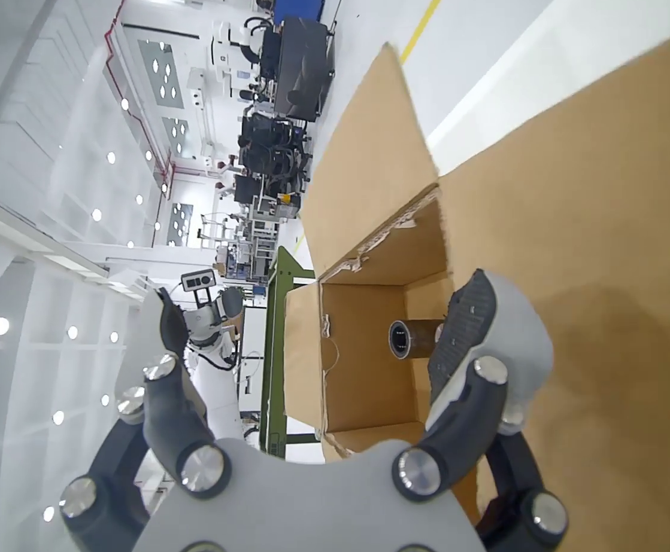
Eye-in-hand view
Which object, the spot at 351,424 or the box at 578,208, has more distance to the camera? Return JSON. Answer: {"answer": "spot at 351,424"}
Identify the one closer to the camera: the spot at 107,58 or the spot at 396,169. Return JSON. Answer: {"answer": "spot at 396,169"}
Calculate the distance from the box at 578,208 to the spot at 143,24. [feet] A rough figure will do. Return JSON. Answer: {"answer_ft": 27}
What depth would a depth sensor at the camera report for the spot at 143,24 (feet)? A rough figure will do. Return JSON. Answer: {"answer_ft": 17}
